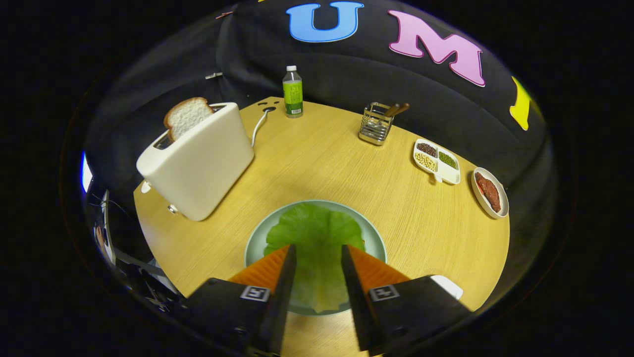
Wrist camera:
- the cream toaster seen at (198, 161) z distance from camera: 0.196 metres
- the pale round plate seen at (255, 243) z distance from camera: 0.206 metres
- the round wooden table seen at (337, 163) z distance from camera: 0.364 metres
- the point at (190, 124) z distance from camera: 0.178 metres
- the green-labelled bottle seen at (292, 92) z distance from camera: 0.418 metres
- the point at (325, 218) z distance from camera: 0.233 metres
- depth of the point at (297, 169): 0.348 metres
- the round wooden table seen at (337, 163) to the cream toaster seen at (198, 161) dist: 0.281 metres
